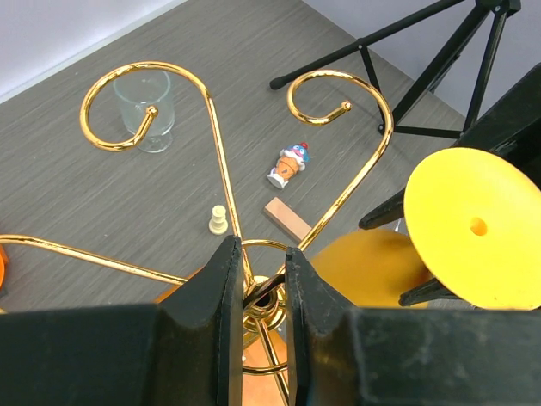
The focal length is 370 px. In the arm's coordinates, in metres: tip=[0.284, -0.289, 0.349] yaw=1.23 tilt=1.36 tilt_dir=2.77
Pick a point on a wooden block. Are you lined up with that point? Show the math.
Wooden block: pixel (286, 218)
Going straight down, the gripper lands at: (230, 351)
Offset right in the image ~ 0.068 m
Offset up in the image ~ 0.174 m
Image right, in the arm's axes = (cos(yaw), sin(yaw)) = (cos(1.23), sin(1.23)) = (0.334, 0.942)
Image up, in the arm's axes = (-sin(yaw), cos(yaw)) = (-0.942, 0.334)
Move = offset right * image right + offset up * image up = 0.068 * (0.334, 0.942) + 0.174 * (-0.942, 0.334) = (-0.141, 0.122) m
Target = tip + move = (0.284, -0.289) + (-0.141, 0.122) = (0.143, -0.167) m
Distance to move = sqrt((-0.141)**2 + 0.122**2) = 0.186 m
Lined up (within 0.02 m)? 0.186 >= 0.02, so no
